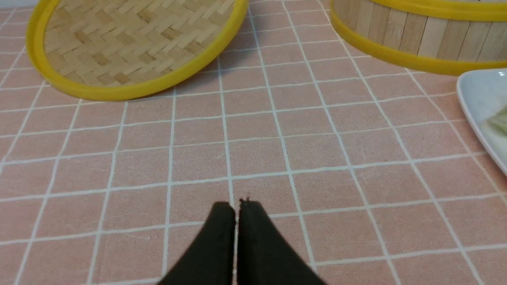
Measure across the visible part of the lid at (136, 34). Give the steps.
Actual size: about 20.3 cm
Opposite edges: (26, 34), (235, 34)
Size in the image = 235 - 26 = 209 px
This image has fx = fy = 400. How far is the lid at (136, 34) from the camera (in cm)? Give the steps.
Distance = focal length * actual size / size in the image = 400 * 20.3 / 209 = 38.9 cm
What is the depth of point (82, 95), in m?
0.380
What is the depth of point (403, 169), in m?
0.312
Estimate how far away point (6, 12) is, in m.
0.532
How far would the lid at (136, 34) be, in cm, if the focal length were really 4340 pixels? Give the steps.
Distance = focal length * actual size / size in the image = 4340 * 20.3 / 209 = 421.5 cm
